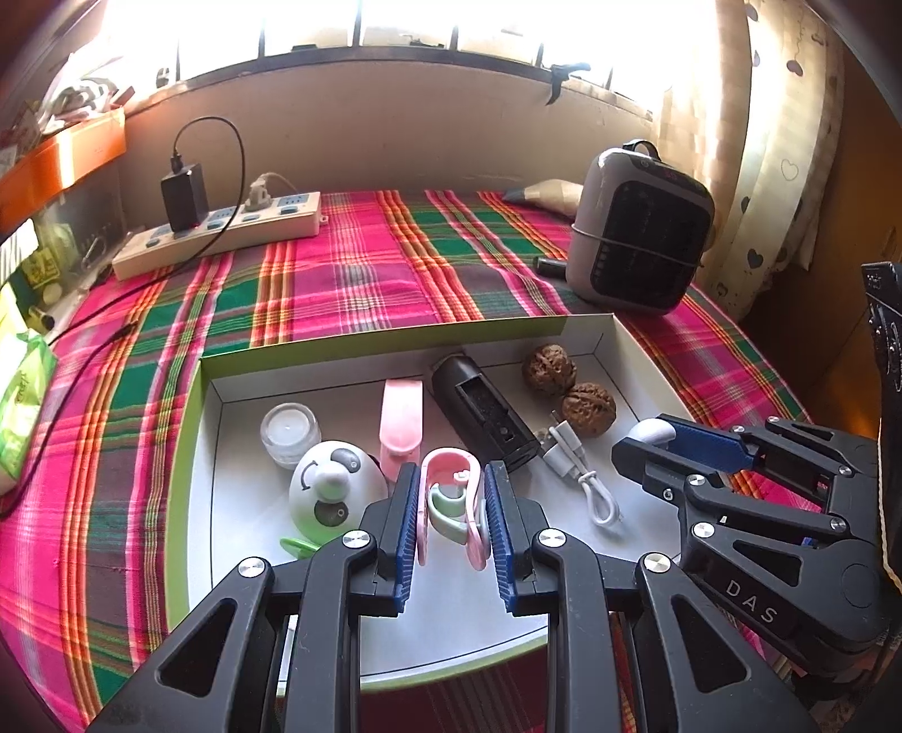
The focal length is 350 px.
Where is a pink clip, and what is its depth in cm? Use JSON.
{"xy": [402, 398], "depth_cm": 15.3}
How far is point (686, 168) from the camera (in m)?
0.360
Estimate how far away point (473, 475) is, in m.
0.114
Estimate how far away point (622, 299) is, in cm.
25.5
